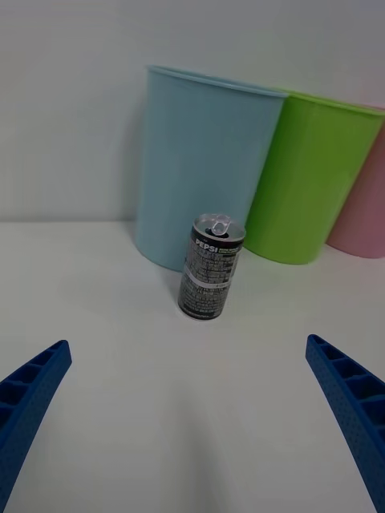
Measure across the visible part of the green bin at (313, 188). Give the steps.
Actual span ≈ 22.2 cm
Edge pixels: (285, 263), (336, 103)
Span in pixels = √((336 - 285)² + (263 - 103)²) = 168 px
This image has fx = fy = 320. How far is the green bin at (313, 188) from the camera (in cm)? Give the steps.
Distance from the camera = focal length × actual span / span in pixels = 320 × 22.2 / 168 = 42.3 cm
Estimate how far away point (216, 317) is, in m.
0.35
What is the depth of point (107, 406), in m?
0.23
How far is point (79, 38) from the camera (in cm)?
36.0
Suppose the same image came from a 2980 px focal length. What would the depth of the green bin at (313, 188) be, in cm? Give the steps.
Distance from the camera = focal length × actual span / span in pixels = 2980 × 22.2 / 168 = 393.8 cm
